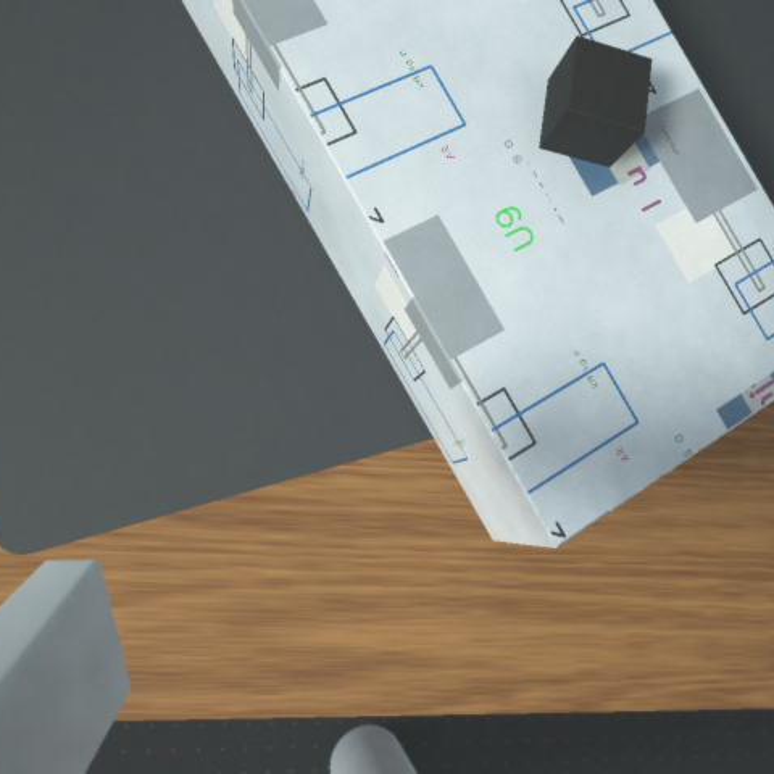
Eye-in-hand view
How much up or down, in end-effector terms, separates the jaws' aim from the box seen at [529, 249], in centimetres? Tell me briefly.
Looks like 1.8 centimetres up.

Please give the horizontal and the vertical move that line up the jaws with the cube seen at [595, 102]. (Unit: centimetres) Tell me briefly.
Shift it 4.1 centimetres to the right and 6.5 centimetres up.

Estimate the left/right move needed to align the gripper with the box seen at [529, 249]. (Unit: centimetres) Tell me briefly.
Looks like 2.1 centimetres to the right.

